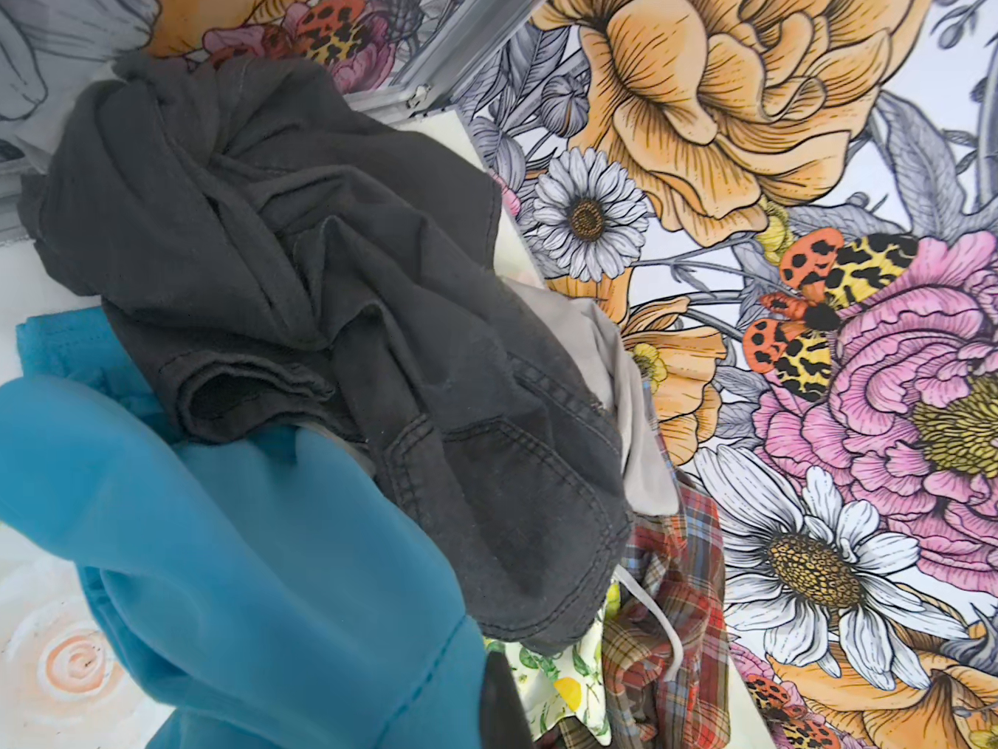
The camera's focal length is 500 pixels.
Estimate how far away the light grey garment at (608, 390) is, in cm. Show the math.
Physical size ≈ 21.4 cm
Opposite edges: (554, 292), (676, 513)
Size in pixels = √((676 - 554)² + (513 - 292)²) = 252 px
Distance = focal length × physical size / size in pixels = 500 × 21.4 / 252 = 42.5 cm
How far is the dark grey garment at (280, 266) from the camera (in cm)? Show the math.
Physical size ≈ 32.3 cm
Opposite edges: (67, 124), (622, 495)
Size in pixels = √((622 - 67)² + (495 - 124)²) = 668 px
Distance = focal length × physical size / size in pixels = 500 × 32.3 / 668 = 24.2 cm
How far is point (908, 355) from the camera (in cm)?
42.1
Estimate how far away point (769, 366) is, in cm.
48.8
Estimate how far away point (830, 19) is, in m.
0.349
